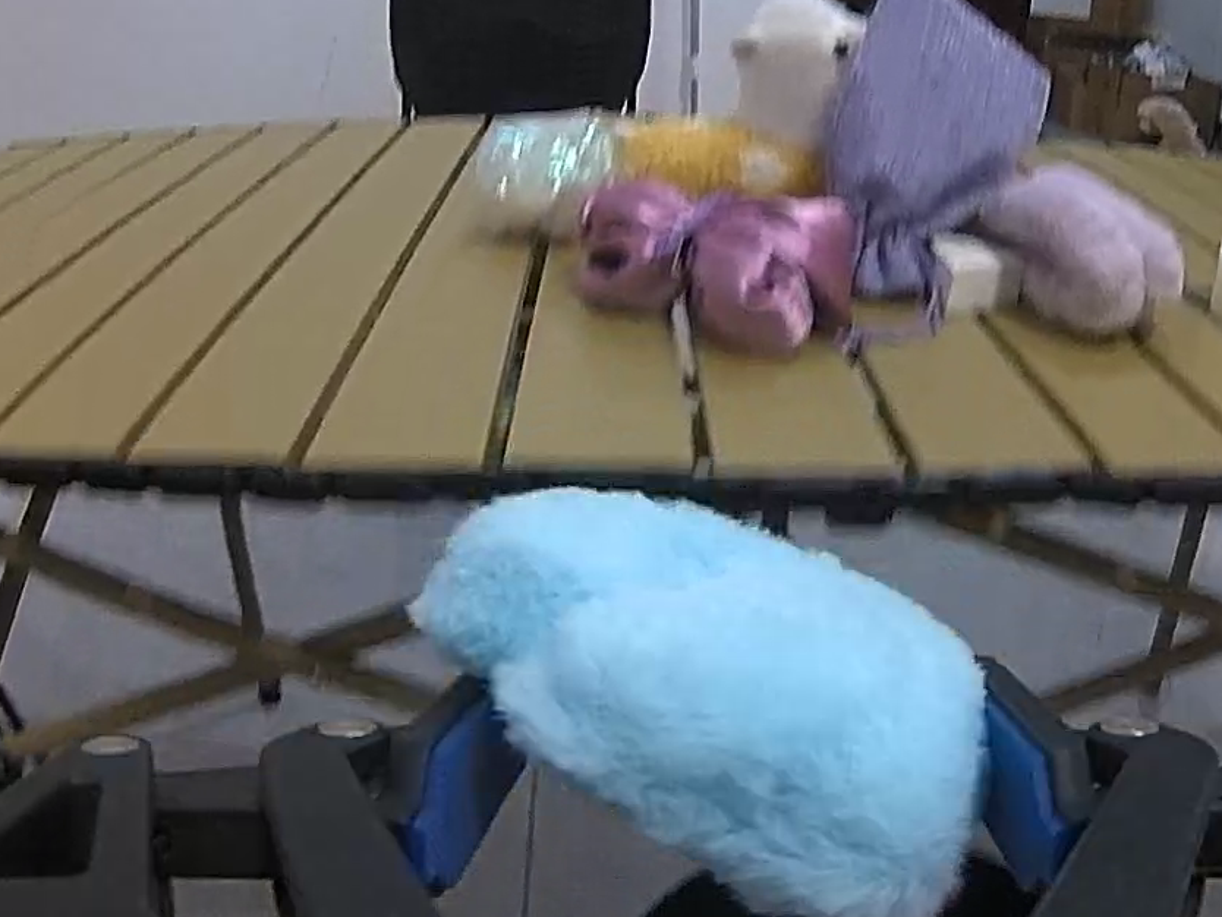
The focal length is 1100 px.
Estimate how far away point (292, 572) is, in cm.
109.3
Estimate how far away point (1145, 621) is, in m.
1.09
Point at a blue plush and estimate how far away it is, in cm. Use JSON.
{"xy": [752, 699], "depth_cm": 11.5}
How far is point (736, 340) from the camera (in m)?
0.38
